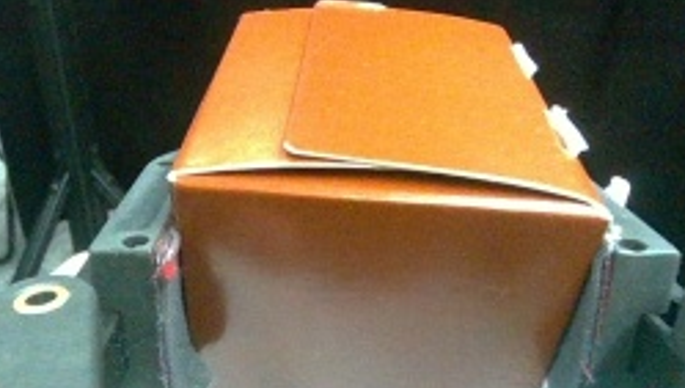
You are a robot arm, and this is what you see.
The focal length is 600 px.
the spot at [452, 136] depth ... 8.6 centimetres
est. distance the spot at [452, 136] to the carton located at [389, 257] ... 2.0 centimetres
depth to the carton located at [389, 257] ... 8.0 centimetres
